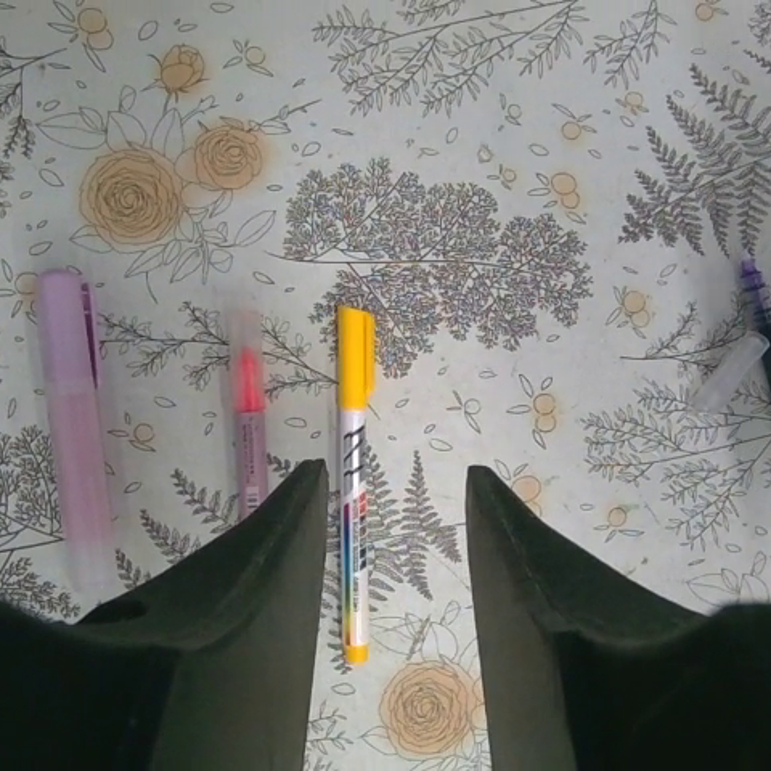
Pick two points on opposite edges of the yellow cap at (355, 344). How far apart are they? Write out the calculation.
Real size ≈ 3.9 cm
Endpoints: (355, 309), (355, 408)
Apparent size = 408 - 309 = 99 px
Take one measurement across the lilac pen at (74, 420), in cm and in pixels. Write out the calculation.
Real size ≈ 11.6 cm
Endpoints: (62, 271), (89, 589)
Apparent size = √((89 - 62)² + (589 - 271)²) = 319 px
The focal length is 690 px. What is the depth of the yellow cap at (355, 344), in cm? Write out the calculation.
Distance = focal length · real size / apparent size = 690 · 3.9 / 99 = 27.2 cm
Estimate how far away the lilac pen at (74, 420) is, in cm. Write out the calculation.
Distance = focal length · real size / apparent size = 690 · 11.6 / 319 = 25.1 cm
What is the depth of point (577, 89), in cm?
30.2
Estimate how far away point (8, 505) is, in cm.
26.0
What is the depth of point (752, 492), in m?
0.309
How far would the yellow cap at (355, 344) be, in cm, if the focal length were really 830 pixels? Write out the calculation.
Distance = focal length · real size / apparent size = 830 · 3.9 / 99 = 32.7 cm
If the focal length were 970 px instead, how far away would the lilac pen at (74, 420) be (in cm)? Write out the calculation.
Distance = focal length · real size / apparent size = 970 · 11.6 / 319 = 35.3 cm
